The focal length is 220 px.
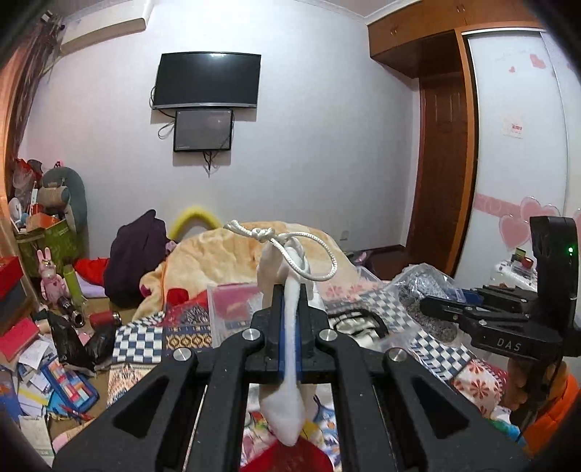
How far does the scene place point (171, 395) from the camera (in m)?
0.046

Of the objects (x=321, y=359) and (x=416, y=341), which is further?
(x=416, y=341)

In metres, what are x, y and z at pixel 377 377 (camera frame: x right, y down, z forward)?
(0.030, 0.050, 0.063)

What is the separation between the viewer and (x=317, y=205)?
187.2 centimetres

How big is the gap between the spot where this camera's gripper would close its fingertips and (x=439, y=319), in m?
0.140

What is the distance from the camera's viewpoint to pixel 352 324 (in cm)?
30.0

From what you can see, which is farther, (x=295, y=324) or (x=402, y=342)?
(x=402, y=342)

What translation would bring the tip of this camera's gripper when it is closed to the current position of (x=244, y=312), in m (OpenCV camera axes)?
(-0.071, 0.086, 0.195)

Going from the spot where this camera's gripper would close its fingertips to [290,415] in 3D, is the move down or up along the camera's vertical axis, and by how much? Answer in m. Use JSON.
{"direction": "down", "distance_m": 0.035}

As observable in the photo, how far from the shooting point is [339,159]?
1807 millimetres

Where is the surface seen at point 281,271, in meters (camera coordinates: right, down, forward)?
(-0.005, 0.020, 0.121)

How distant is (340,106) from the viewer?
1.645 meters

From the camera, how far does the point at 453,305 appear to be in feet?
0.481

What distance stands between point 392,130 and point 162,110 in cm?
206.7

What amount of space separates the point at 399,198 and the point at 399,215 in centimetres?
19.7

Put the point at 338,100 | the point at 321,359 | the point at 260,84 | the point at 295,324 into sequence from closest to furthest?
the point at 321,359, the point at 295,324, the point at 260,84, the point at 338,100

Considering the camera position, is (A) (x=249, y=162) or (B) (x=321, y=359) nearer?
(B) (x=321, y=359)

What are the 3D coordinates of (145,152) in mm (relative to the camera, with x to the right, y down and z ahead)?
(-1004, -567, 1233)

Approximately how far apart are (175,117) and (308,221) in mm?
1324

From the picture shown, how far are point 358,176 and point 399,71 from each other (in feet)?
4.514

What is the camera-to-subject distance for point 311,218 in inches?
74.29

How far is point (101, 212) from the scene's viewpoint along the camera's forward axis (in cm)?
120.2

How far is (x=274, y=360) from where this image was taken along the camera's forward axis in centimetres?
7.0

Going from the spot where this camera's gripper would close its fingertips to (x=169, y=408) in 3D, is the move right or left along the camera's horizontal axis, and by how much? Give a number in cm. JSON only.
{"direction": "left", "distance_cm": 3.4}

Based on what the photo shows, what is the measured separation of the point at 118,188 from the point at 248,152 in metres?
1.011

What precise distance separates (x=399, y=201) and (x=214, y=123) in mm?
1985

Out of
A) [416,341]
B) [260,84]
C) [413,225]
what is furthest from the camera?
[413,225]
